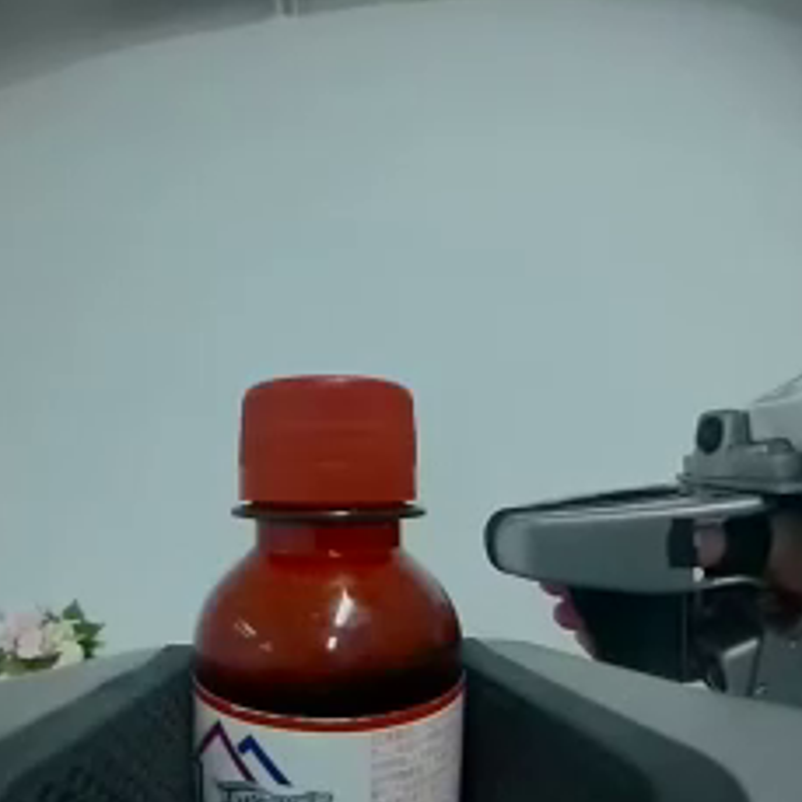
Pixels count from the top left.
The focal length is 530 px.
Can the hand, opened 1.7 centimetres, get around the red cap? Nope
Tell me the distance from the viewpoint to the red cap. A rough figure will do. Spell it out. Nine centimetres
